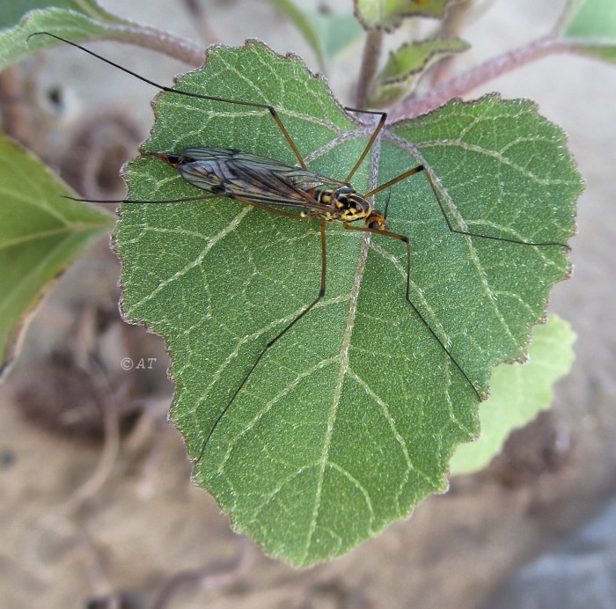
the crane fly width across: 27 mm
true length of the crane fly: 42 mm
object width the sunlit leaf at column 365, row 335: 31 mm
